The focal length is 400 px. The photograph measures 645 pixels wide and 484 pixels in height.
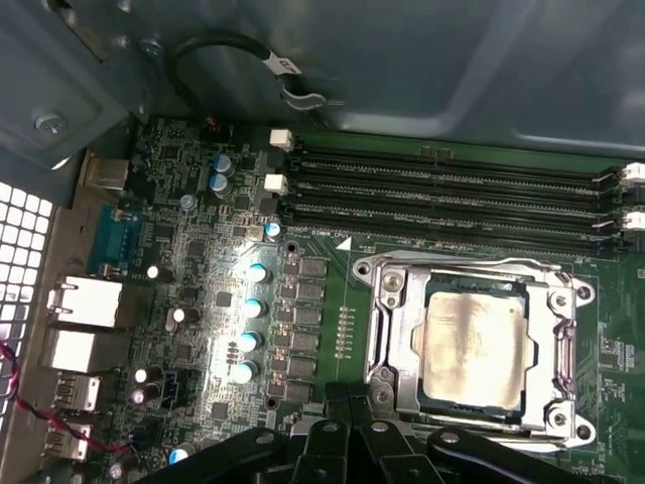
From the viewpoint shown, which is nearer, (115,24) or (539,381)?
(115,24)

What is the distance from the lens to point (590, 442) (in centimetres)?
15.7

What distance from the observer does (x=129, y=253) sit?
0.577 feet

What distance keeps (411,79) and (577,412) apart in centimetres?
14.9

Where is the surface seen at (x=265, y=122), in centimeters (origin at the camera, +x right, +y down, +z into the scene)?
(-2.6, -5.8, 18.8)

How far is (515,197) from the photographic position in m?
0.175

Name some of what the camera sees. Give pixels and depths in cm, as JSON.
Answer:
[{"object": "green motherboard", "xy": [203, 203], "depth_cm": 18.2}, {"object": "thin lever rod", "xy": [453, 261], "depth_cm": 17.0}, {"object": "grey case wall", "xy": [453, 71], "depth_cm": 14.0}, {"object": "cpu cover", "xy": [397, 332], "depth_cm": 16.4}]

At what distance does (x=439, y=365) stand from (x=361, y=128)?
0.359 feet

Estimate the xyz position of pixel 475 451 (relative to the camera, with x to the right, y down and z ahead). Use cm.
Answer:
(3.9, 5.1, 10.0)

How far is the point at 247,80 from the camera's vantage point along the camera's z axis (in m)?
0.156

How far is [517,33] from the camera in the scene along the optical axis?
0.117 m

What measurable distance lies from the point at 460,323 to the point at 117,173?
15.0cm

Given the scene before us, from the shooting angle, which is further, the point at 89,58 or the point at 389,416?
the point at 389,416

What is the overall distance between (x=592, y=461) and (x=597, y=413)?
0.72 inches

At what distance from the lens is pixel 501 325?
0.160m

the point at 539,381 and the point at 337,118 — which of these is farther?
the point at 337,118

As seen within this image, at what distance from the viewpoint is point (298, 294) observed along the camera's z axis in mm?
167

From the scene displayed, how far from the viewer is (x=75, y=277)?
0.149 m
